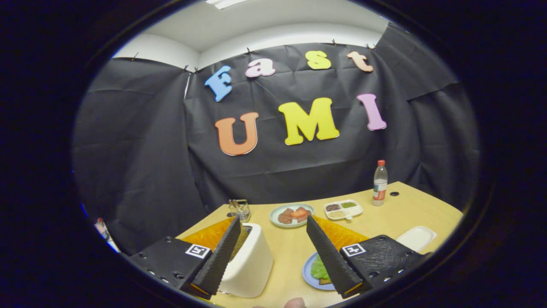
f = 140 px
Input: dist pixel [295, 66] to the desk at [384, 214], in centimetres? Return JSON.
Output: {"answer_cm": 116.7}
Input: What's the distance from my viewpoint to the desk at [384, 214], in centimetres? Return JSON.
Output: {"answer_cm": 36.9}
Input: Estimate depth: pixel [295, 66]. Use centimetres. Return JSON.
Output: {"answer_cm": 81.8}
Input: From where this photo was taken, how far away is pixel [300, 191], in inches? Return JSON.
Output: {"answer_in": 33.4}
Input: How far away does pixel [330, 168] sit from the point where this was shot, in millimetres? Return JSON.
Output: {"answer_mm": 820}
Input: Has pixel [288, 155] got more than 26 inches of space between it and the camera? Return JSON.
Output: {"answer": true}
